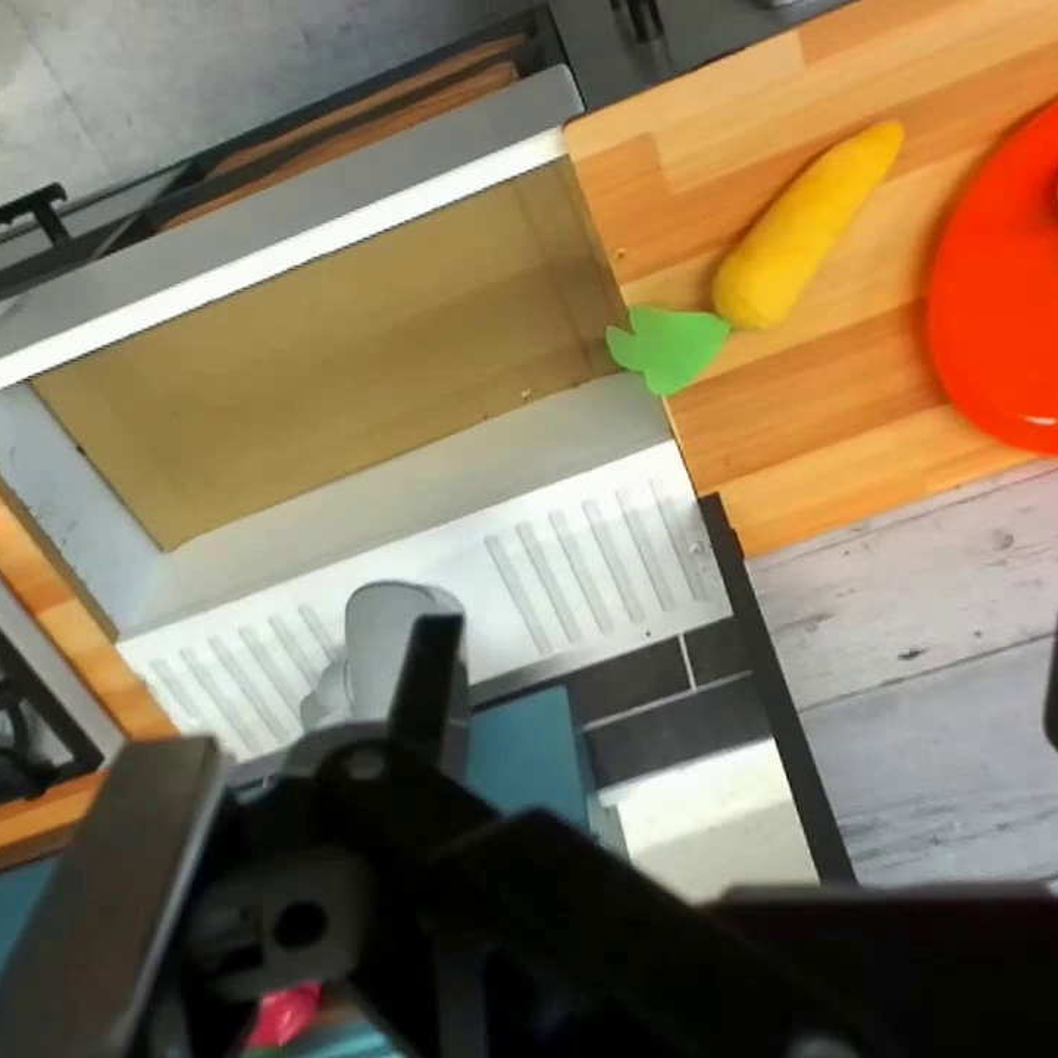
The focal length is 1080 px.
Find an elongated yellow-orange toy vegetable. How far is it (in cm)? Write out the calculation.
Location: (792, 237)
Opposite edges: (731, 322), (866, 130)
Size in the image = sqrt((866 - 731)^2 + (322 - 130)^2) = 235 px
Real size: about 10.0 cm
Distance from the camera = focal length * real size / size in the image = 1080 * 10.0 / 235 = 46.0 cm
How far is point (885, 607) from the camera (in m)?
0.54
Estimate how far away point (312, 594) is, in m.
0.59
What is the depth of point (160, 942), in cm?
8.7
